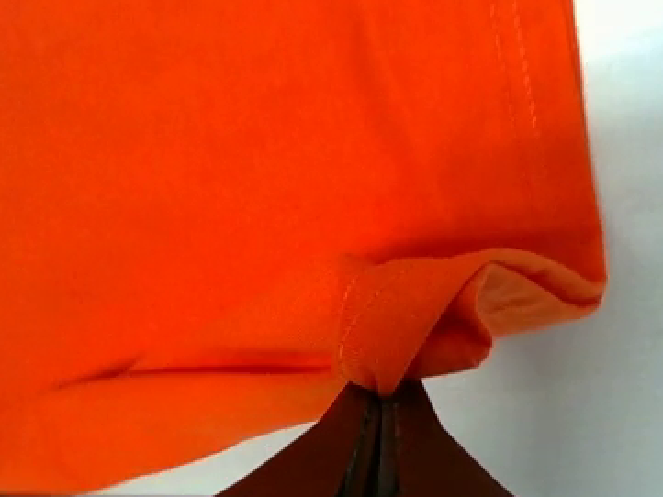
Question: What's the distance from my viewpoint to the spot at pixel (90, 477) in centimeters?
Answer: Roughly 25.3 cm from the viewpoint.

Question: In this picture, how far from the camera is the spot at pixel (408, 415) in centimeters?
Answer: Maybe 10.9 cm.

Question: How far back from the lens is the spot at pixel (210, 288) in centimeters?
Answer: Its depth is about 23.6 cm.

Question: How far does the camera sit from the spot at pixel (491, 175) in centimeters?
Answer: I'd estimate 20.3 cm.

